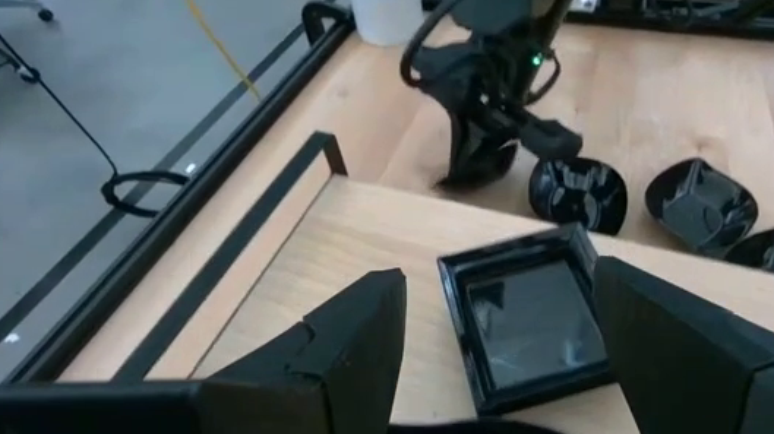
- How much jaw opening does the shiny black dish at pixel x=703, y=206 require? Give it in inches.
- 3.3 inches
